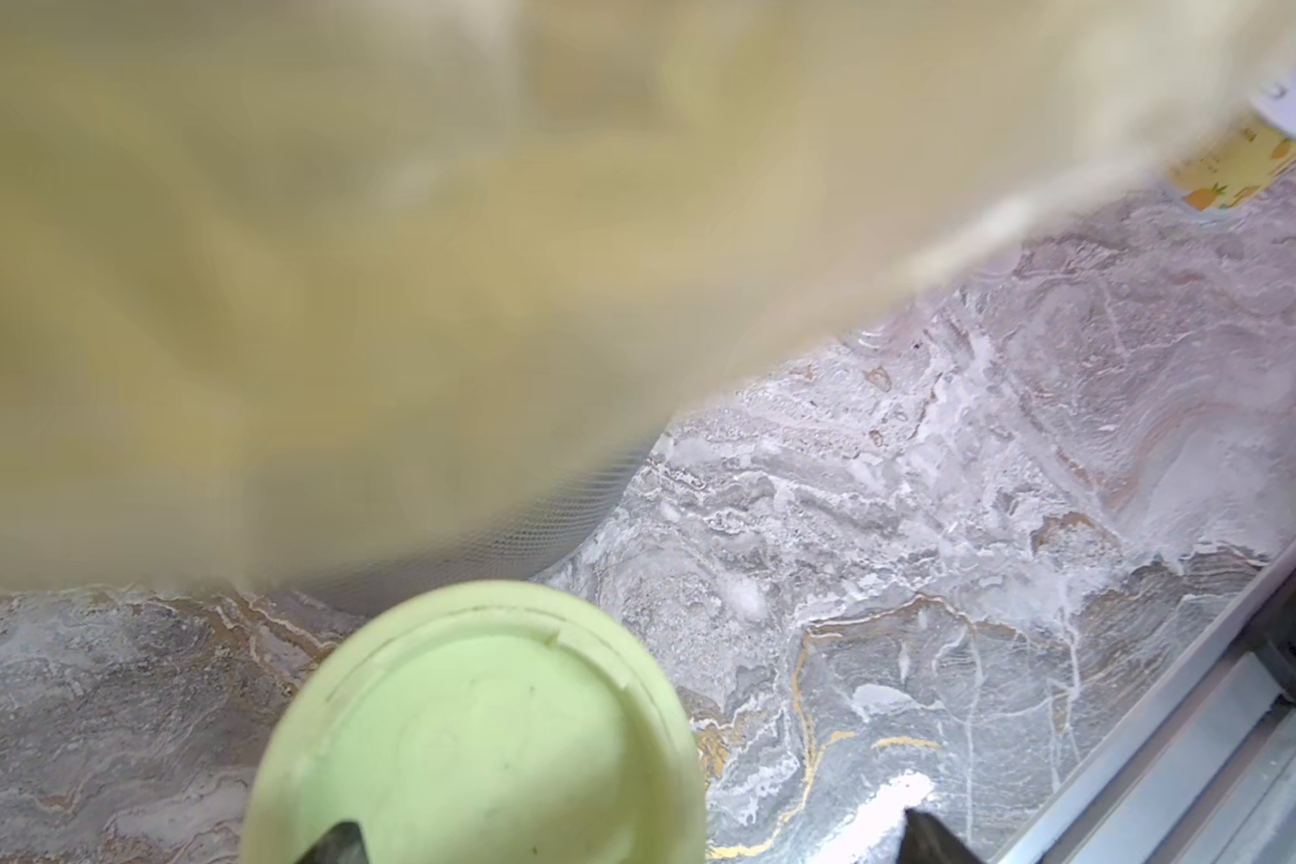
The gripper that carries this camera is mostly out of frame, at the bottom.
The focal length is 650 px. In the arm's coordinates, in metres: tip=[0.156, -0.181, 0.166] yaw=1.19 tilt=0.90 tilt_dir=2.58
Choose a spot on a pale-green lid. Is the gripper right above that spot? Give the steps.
Pale-green lid: pixel (498, 763)
Spot straight below the gripper: (596, 831)
Gap right in the picture ≈ -0.021 m
Gap up in the picture ≈ 0.011 m
Picture right, in the arm's axes = (cos(yaw), sin(yaw)) = (cos(1.19), sin(1.19)) = (0.372, 0.928)
Picture up, in the arm's axes = (-sin(yaw), cos(yaw)) = (-0.928, 0.372)
Move = gap right × picture right + gap up × picture up = -0.021 × (0.372, 0.928) + 0.011 × (-0.928, 0.372) = (-0.018, -0.015) m
Goal = tip + move = (0.156, -0.181) + (-0.018, -0.015) = (0.138, -0.196) m
Length of the move = √((-0.018)² + (-0.015)²) = 0.023 m
Lined up (within 0.02 m)? 0.023 ≥ 0.02, so no
